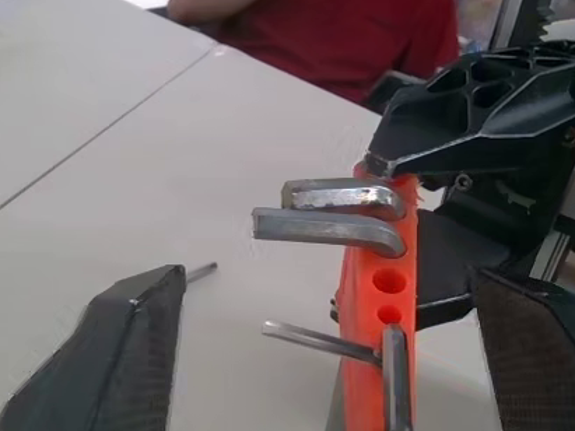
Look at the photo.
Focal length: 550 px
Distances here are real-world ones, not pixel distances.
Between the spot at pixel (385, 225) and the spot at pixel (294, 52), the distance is 92 centimetres.
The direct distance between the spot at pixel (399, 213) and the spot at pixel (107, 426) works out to 6 centimetres.
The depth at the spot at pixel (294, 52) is 97 centimetres.
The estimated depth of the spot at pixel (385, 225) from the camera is 10 centimetres.
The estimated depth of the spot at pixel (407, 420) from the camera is 9 centimetres.
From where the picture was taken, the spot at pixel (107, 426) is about 6 centimetres away.
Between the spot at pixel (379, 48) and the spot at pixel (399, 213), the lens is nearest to the spot at pixel (399, 213).
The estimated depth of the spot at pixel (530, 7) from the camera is 14 centimetres.
